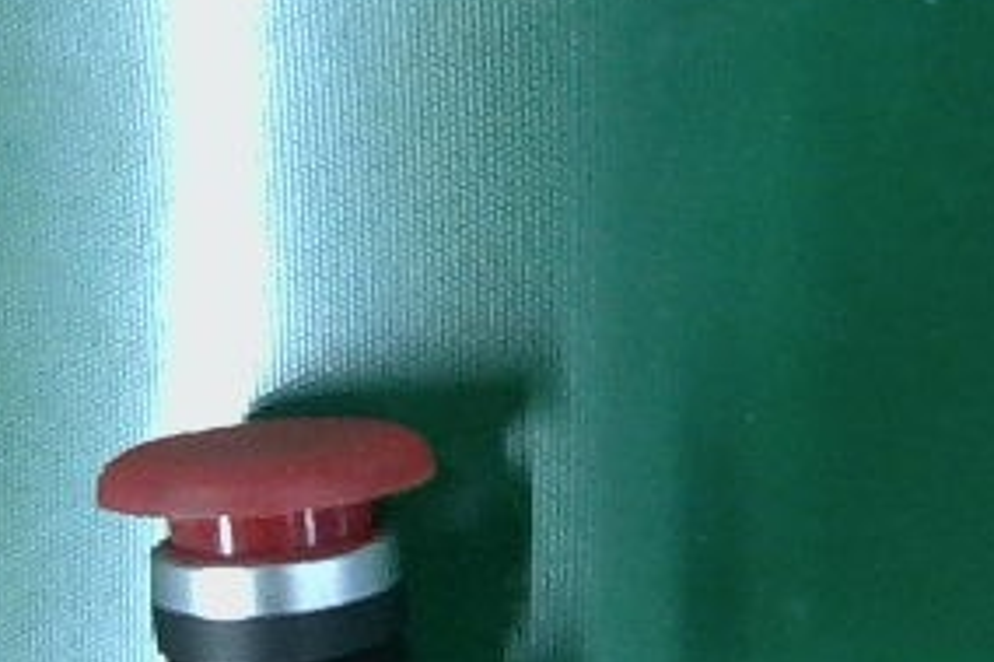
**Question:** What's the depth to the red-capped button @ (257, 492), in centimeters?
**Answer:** About 17.7 centimeters.

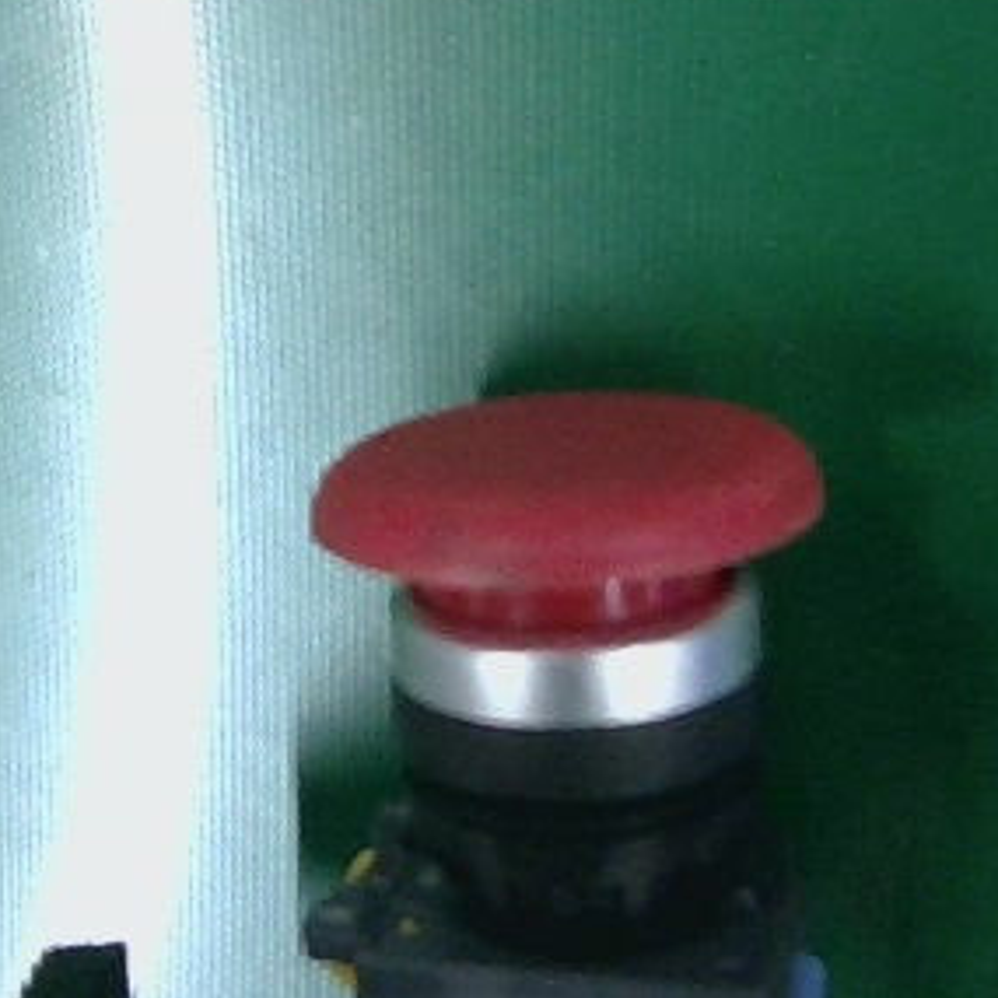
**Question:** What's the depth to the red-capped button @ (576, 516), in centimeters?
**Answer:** About 11.7 centimeters.

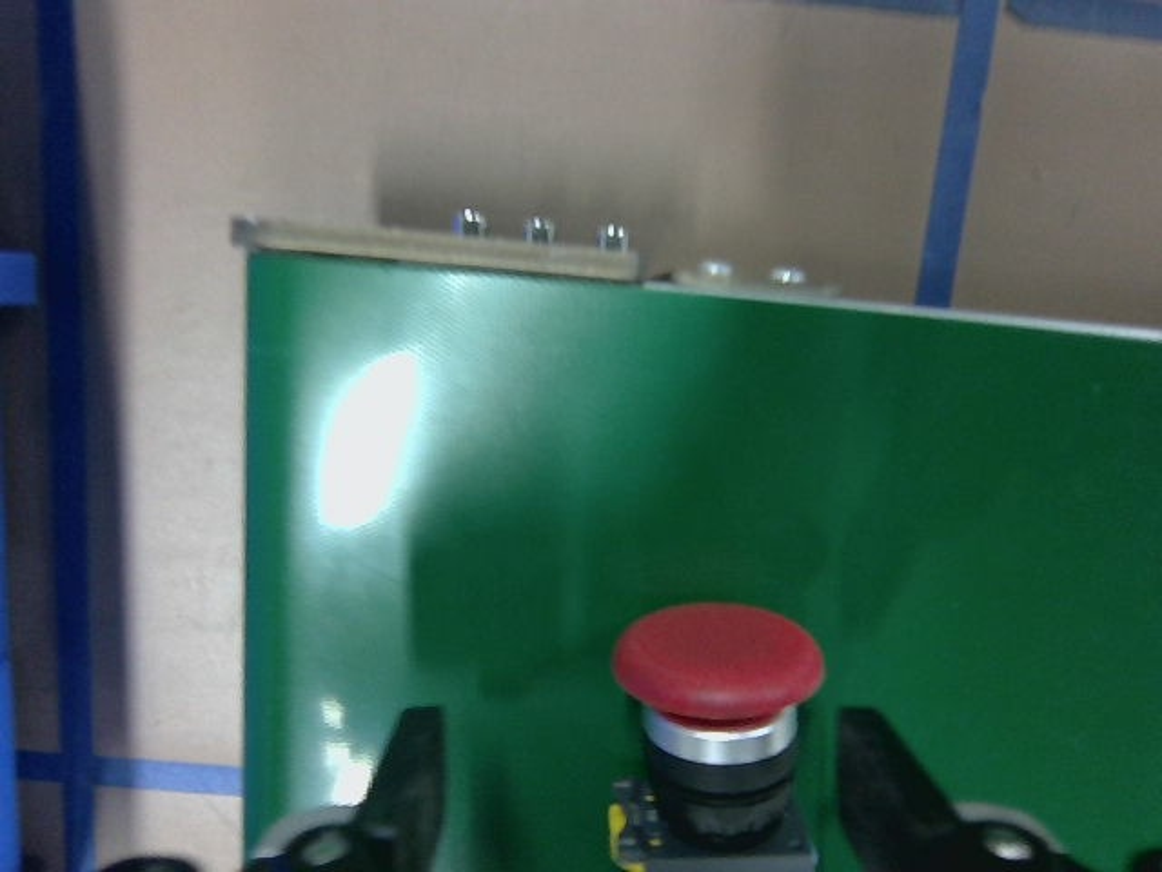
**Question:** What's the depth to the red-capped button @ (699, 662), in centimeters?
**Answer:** About 16.2 centimeters.

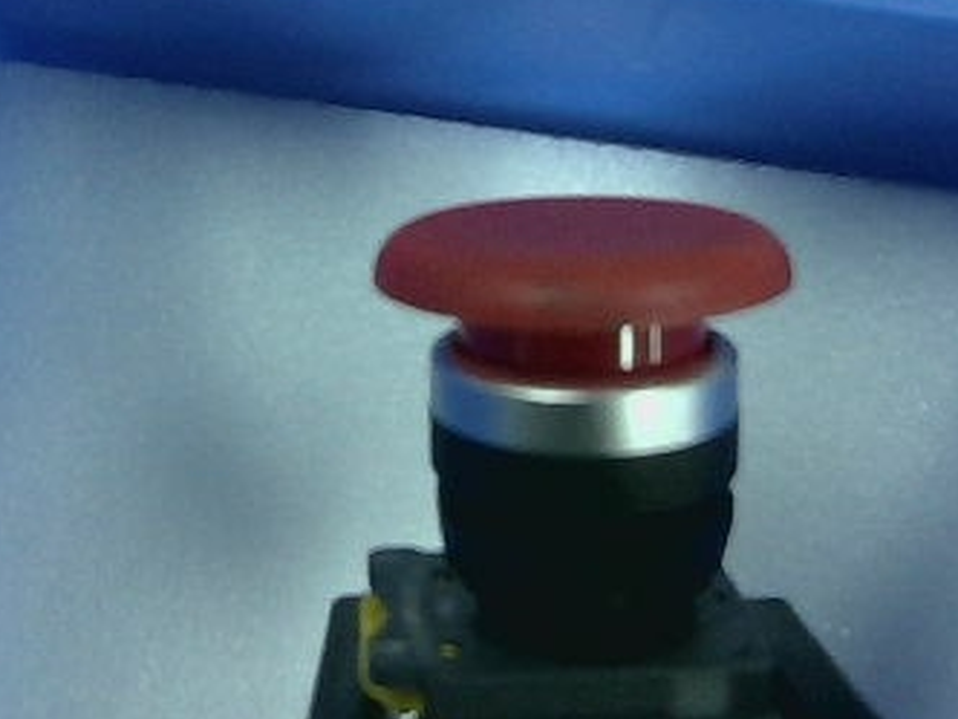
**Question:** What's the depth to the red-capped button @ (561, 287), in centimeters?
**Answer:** About 13.3 centimeters.

